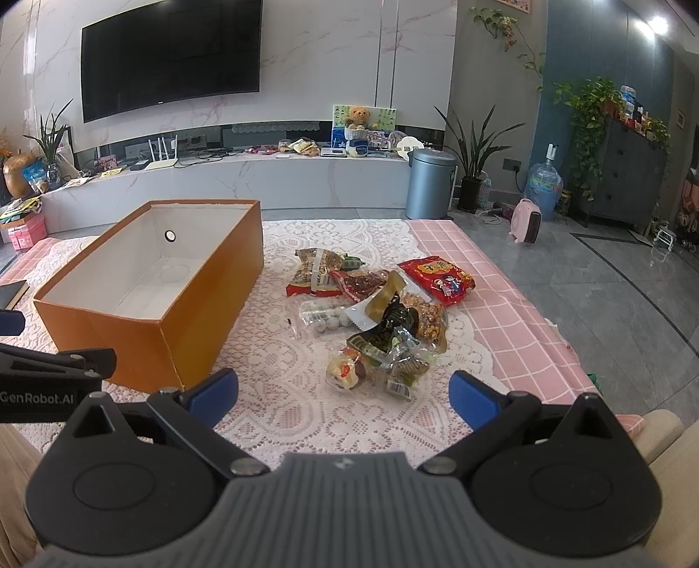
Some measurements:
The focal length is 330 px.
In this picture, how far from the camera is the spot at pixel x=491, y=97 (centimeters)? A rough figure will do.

180 cm

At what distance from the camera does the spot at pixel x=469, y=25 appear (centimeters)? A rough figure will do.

148 cm

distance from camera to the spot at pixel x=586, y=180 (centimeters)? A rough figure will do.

200 cm

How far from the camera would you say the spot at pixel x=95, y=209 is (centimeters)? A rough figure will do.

158 cm

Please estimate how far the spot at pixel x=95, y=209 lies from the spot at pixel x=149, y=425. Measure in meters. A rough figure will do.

2.22 m

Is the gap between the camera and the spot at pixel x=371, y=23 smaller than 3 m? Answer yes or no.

yes

